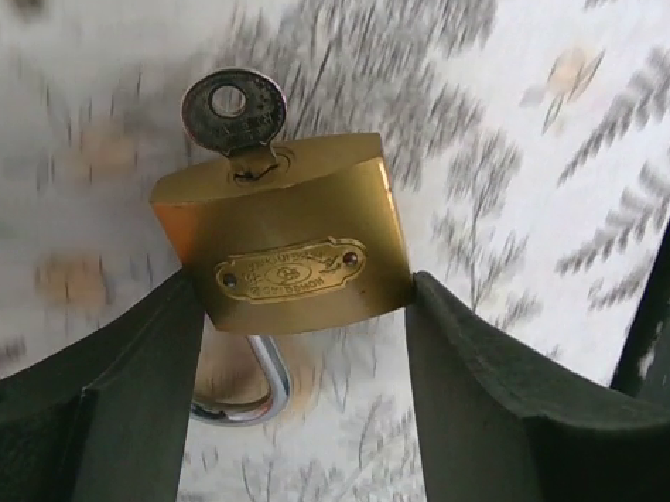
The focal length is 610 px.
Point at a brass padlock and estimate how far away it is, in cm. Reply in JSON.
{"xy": [276, 214], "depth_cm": 11.9}
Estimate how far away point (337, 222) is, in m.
0.121
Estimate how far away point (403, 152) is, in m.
0.140
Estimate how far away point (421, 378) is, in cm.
12.5
